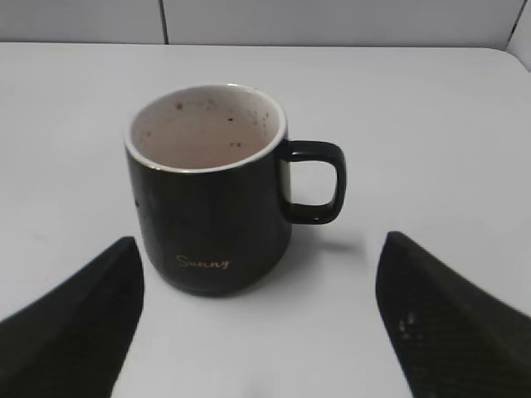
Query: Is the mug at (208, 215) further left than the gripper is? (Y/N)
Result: Y
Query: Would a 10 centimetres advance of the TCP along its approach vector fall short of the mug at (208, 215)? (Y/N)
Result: N
